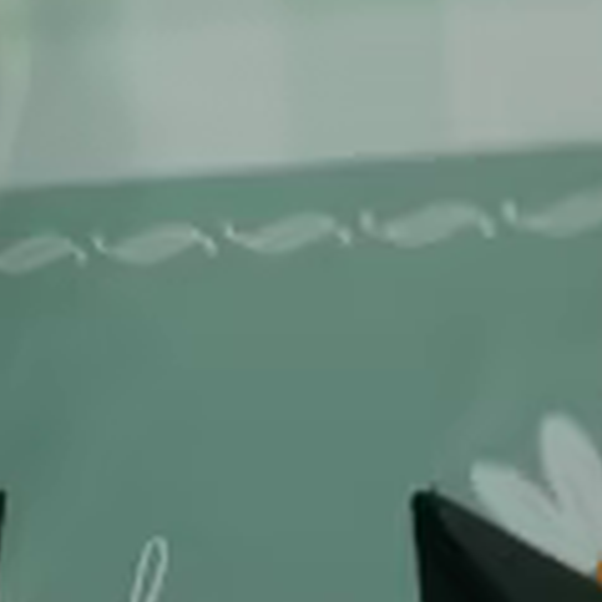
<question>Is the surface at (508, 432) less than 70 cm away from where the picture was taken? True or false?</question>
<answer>true</answer>
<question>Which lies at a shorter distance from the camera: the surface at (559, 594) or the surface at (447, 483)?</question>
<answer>the surface at (559, 594)</answer>
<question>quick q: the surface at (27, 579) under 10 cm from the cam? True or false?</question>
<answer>false</answer>
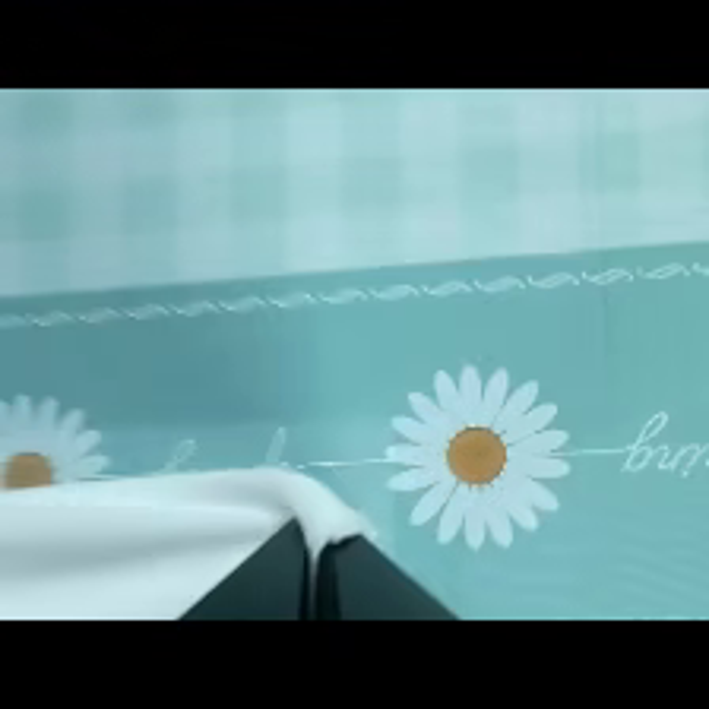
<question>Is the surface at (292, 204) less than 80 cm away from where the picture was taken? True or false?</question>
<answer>true</answer>
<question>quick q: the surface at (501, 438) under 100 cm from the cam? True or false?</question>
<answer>true</answer>
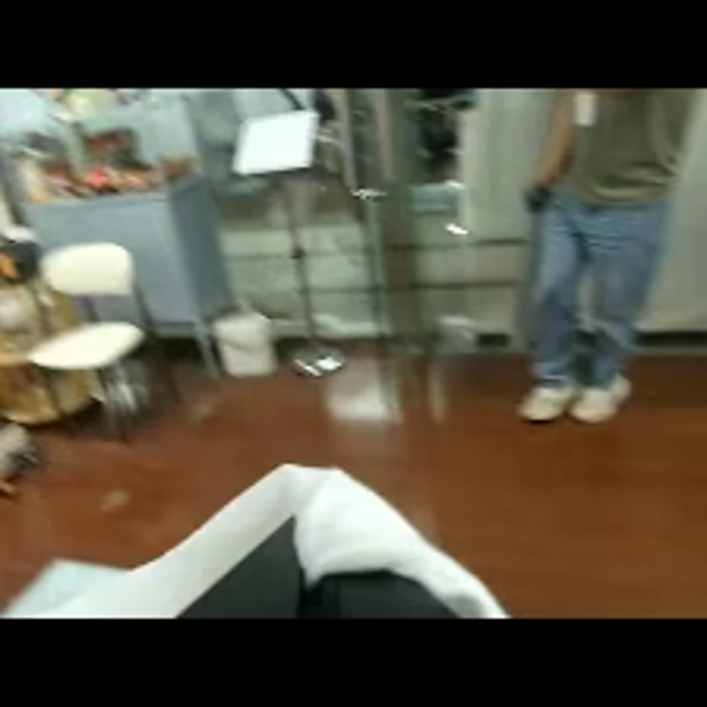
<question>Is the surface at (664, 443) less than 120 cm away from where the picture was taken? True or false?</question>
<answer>false</answer>
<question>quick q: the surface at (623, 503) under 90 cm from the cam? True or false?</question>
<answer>false</answer>
